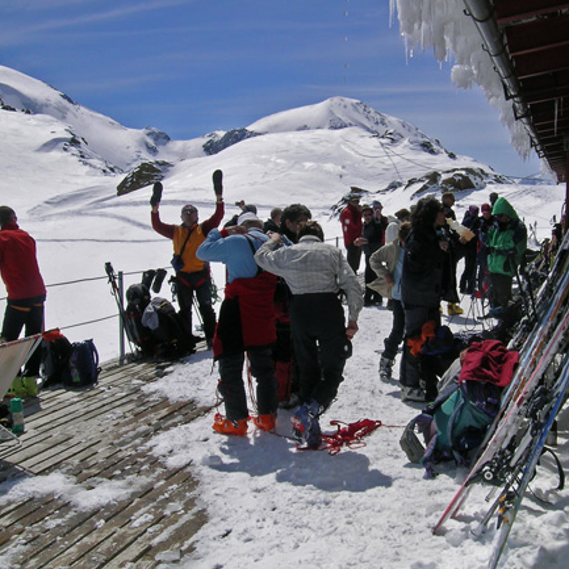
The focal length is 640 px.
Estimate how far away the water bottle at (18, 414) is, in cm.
492.2
